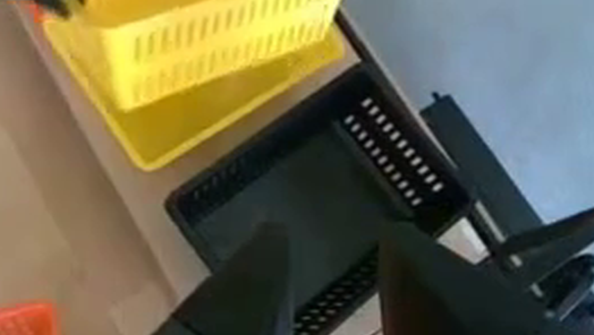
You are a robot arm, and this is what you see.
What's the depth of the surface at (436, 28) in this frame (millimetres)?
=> 1611 mm
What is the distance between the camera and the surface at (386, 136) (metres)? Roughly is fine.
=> 0.48 m
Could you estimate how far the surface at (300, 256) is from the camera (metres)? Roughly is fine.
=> 0.48 m
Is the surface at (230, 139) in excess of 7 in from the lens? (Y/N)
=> Y
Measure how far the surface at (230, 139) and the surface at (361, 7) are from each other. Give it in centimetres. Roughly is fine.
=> 117 cm
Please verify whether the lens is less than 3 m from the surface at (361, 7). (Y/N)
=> Y
